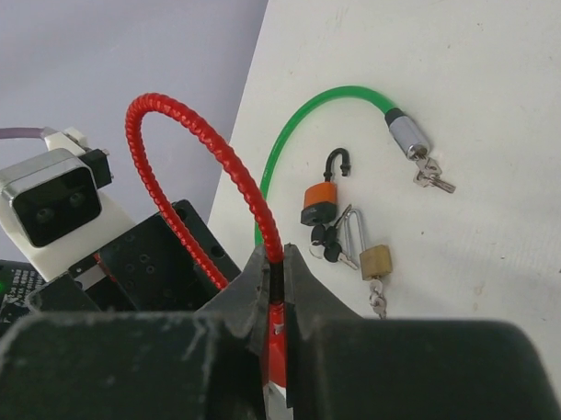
### Answer this for the image: the spot at (394, 256) closer to the camera than the spot at (332, 175)? Reply YES or NO.
YES

### Answer this for the image: the spot at (141, 91) closer to the camera than the spot at (467, 4)? Reply YES or NO.
NO

### Answer this for the image: the spot at (416, 240) closer to the camera than the spot at (100, 327)? Reply YES or NO.
NO

### Estimate the true distance between the spot at (100, 327) and the spot at (394, 256).
12.3 in

### Kindly provide the distance between the spot at (416, 240) and the spot at (332, 175).
5.5 in

### How far from the camera would you say the spot at (448, 82) is?
12.2 in

